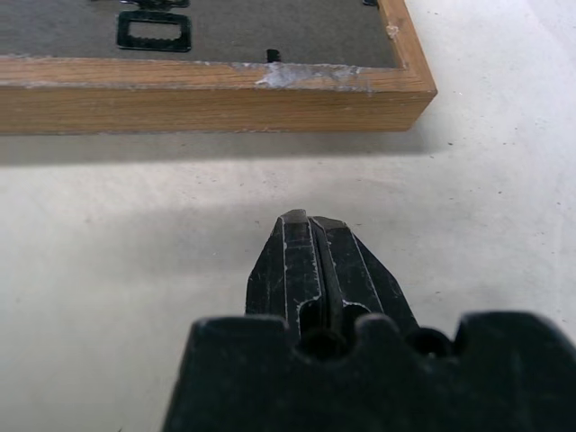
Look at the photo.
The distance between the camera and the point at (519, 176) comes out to 14.8 cm.
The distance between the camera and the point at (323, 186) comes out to 13.2 cm.
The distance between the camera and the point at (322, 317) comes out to 6.8 cm.
